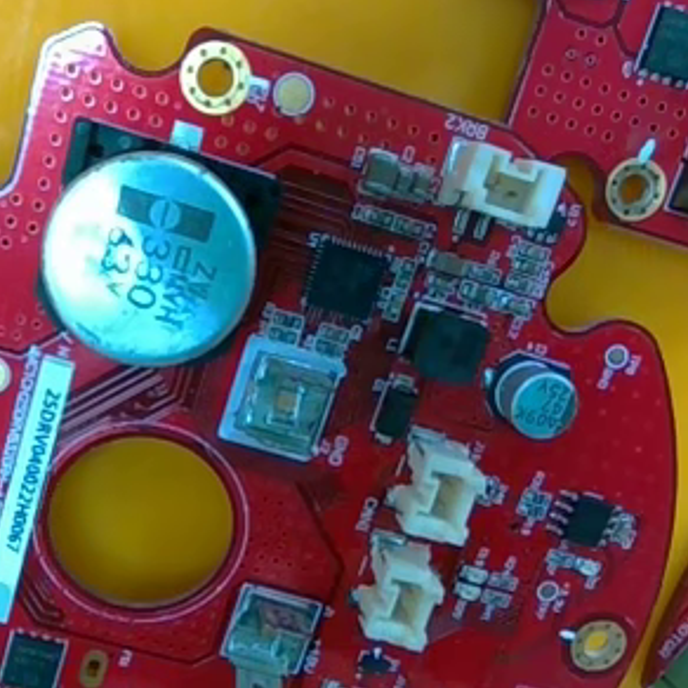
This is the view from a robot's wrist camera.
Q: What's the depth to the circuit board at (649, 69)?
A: 8.8 centimetres
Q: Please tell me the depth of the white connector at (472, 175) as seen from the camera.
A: 7.8 centimetres
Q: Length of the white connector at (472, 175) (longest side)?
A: 1.0 centimetres
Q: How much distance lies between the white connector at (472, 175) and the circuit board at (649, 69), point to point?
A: 2.6 centimetres
